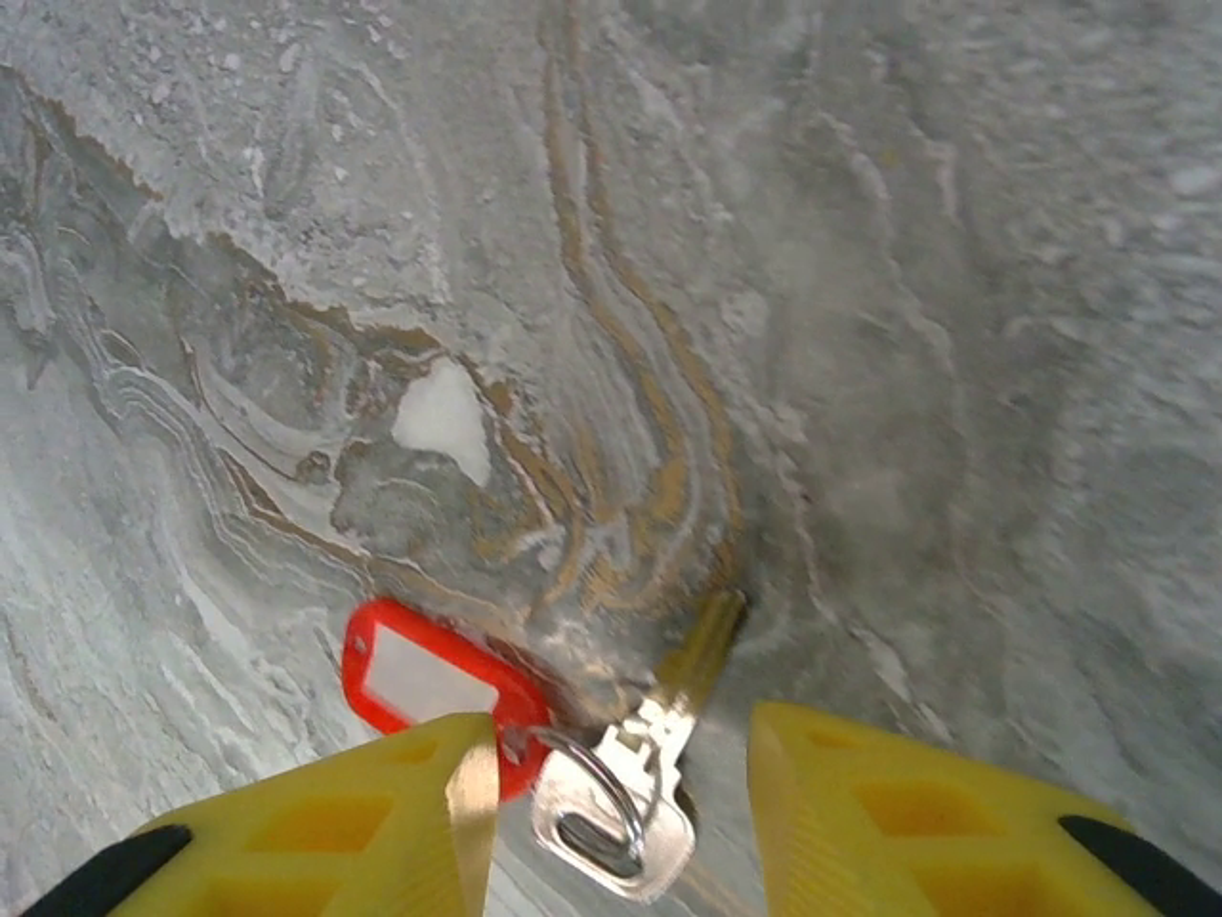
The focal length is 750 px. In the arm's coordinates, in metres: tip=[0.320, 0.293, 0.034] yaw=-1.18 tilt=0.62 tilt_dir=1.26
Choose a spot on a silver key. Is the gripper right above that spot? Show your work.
Silver key: at (663, 774)
Where the gripper would land: (674, 699)
Offset right in the image ~ -0.003 m
Offset up in the image ~ -0.012 m
Image right, in the arm's axes = (cos(yaw), sin(yaw)) = (cos(-1.18), sin(-1.18)) = (0.381, -0.925)
Image up, in the arm's axes = (-sin(yaw), cos(yaw)) = (0.925, 0.381)
Move = offset right * image right + offset up * image up = -0.003 * (0.381, -0.925) + (-0.012) * (0.925, 0.381) = (-0.012, -0.002) m
New position = tip + move = (0.320, 0.293) + (-0.012, -0.002) = (0.308, 0.291) m
Length of the move = sqrt((-0.012)**2 + (-0.002)**2) = 0.012 m
Lined up (within 0.02 m)? 0.012 < 0.02, so yes
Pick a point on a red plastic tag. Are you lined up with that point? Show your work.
Red plastic tag: at (424, 682)
Where the gripper would land: (674, 699)
Offset right in the image ~ -0.047 m
Offset up in the image ~ -0.004 m
Image right, in the arm's axes = (cos(yaw), sin(yaw)) = (cos(-1.18), sin(-1.18)) = (0.381, -0.925)
Image up, in the arm's axes = (-sin(yaw), cos(yaw)) = (0.925, 0.381)
Move = offset right * image right + offset up * image up = -0.047 * (0.381, -0.925) + (-0.004) * (0.925, 0.381) = (-0.022, 0.042) m
New position = tip + move = (0.320, 0.293) + (-0.022, 0.042) = (0.298, 0.335) m
Length of the move = sqrt((-0.022)**2 + 0.042**2) = 0.047 m
Lined up (within 0.02 m)? 0.047 >= 0.02, so no
